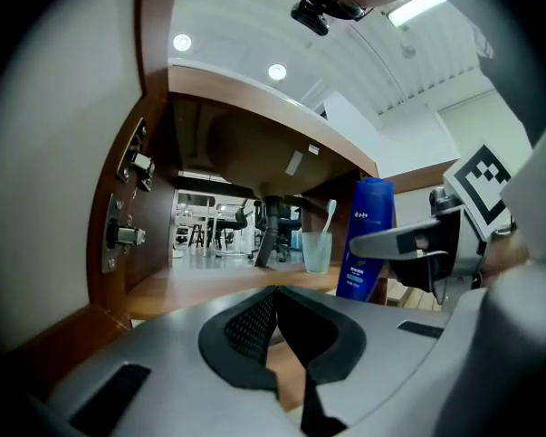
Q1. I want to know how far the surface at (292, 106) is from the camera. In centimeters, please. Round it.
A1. 21 cm

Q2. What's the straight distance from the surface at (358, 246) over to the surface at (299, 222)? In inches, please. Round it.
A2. 50 in

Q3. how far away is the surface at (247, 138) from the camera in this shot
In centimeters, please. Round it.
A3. 26 cm

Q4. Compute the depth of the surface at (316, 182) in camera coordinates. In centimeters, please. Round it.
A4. 42 cm

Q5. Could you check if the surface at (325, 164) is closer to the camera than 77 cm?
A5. yes

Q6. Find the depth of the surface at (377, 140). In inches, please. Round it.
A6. 83 in

